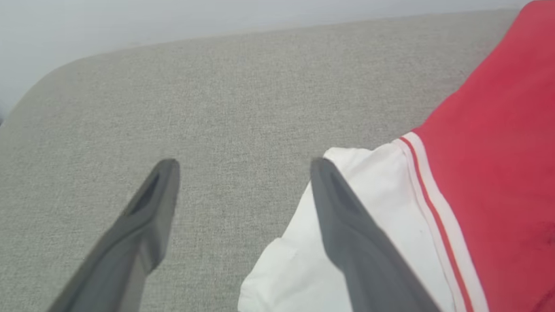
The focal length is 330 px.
the surface at (330,83) or the surface at (159,246) farther away ... the surface at (330,83)
the surface at (149,81) distance from lens ... 0.37 meters
measured depth of the surface at (517,85) ... 0.28 meters
more distant of the surface at (458,164) / the surface at (291,58) ... the surface at (291,58)
estimated depth of the surface at (259,46) ... 0.40 meters
Distance (the surface at (517,85), the surface at (330,83)) ... 0.16 meters
